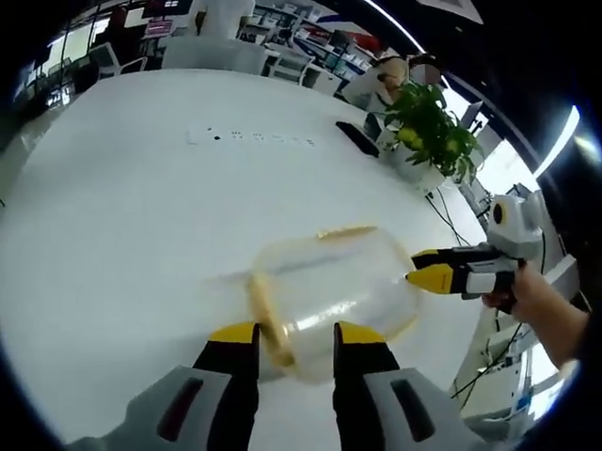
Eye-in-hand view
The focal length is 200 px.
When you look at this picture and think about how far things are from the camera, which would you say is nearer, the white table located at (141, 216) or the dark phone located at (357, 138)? The white table.
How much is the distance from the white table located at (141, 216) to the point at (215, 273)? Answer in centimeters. 11.4 cm.
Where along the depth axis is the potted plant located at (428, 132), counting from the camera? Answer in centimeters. 41.9 cm.
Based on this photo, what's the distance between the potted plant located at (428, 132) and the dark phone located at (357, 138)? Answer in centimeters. 23.1 cm.
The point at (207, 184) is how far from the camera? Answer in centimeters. 24.0 cm.
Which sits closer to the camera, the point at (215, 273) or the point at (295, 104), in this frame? The point at (215, 273).
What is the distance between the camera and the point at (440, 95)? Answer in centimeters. 38.4 cm.
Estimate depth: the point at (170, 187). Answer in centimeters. 21.3 cm.
